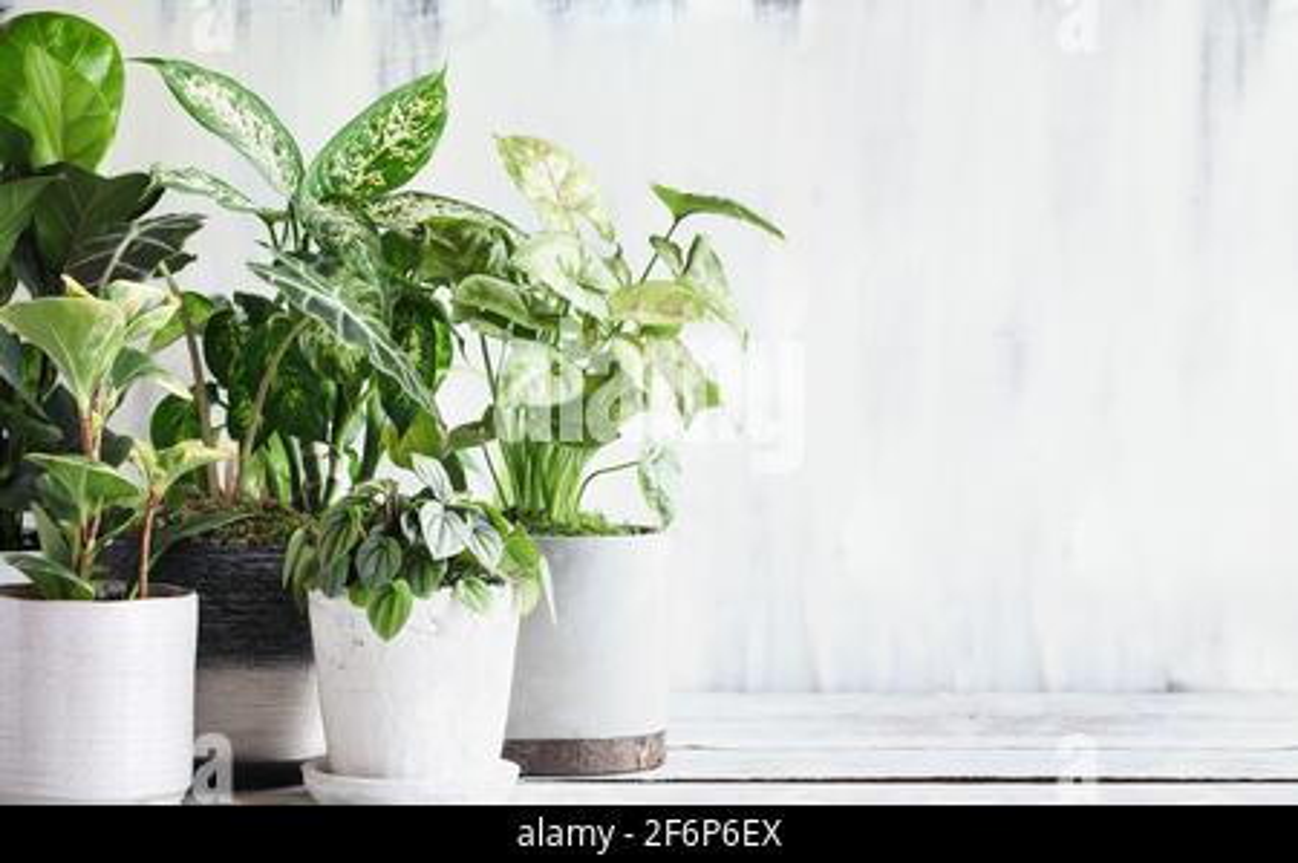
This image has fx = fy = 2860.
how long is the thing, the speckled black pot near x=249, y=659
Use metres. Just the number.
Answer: 0.16
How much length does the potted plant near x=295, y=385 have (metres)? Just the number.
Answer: 0.43
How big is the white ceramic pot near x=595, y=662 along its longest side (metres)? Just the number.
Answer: 0.15
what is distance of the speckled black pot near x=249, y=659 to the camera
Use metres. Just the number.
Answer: 1.82
